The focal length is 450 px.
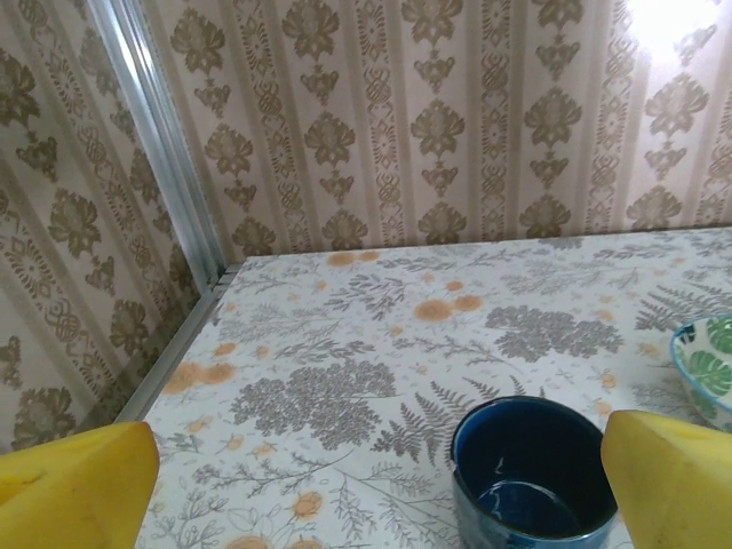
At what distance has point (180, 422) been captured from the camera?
16.20 inches

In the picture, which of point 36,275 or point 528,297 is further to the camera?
point 528,297

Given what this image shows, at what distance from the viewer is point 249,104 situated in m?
0.575

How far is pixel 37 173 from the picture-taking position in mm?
416

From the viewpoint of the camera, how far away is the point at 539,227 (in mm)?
625

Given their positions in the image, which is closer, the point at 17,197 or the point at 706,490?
the point at 706,490

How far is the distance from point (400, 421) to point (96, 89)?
48.5cm

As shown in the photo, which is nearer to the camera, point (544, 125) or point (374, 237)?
point (544, 125)

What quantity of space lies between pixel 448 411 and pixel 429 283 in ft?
0.673

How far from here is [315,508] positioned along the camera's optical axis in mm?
325

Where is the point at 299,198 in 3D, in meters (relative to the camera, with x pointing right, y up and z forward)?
(-0.102, 0.110, 0.640)

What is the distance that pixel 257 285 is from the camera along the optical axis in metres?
0.606

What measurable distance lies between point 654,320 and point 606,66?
11.66 inches

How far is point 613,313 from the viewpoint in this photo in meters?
0.463

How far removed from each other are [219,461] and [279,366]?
0.376ft

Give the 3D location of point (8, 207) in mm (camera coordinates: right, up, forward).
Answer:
(-317, 59, 386)

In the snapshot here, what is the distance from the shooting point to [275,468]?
1.173 ft
